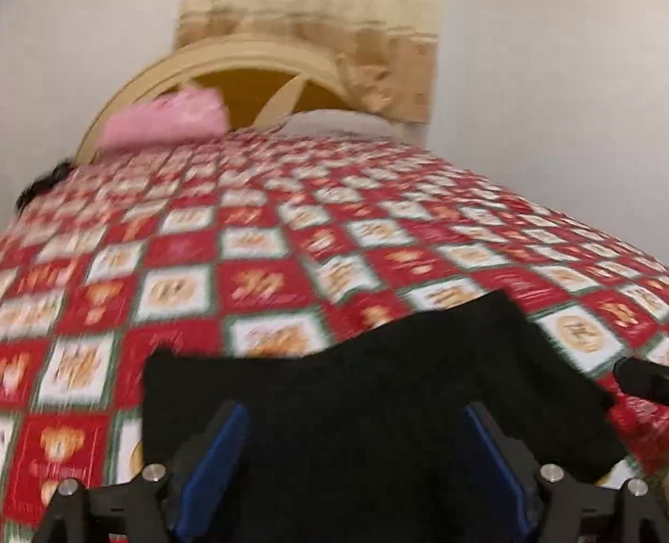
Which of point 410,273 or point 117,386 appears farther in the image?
point 410,273

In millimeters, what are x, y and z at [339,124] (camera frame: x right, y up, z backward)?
(19, 713, -1490)

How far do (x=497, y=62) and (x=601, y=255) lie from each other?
1925mm

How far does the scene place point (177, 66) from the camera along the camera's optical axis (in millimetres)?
1332

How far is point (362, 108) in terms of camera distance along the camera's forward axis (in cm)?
171.0

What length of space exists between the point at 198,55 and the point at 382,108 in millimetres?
1057

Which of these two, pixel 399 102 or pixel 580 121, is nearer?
pixel 580 121

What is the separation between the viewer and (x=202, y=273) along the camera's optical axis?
13.74 inches

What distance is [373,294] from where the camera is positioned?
0.332 m

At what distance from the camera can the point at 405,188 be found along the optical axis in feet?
2.432

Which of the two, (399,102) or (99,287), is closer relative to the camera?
(99,287)

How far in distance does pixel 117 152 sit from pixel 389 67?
1.464 metres

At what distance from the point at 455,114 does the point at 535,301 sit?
2.006 m

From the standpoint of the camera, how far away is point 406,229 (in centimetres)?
49.9

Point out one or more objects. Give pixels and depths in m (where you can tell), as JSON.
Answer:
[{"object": "bedspread", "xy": [264, 252], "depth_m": 0.402}, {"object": "black pants", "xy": [362, 435]}]

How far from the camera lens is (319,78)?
5.210 ft

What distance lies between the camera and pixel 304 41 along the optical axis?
1.475 meters

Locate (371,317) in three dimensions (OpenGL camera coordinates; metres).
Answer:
(0.034, -0.041, -0.297)
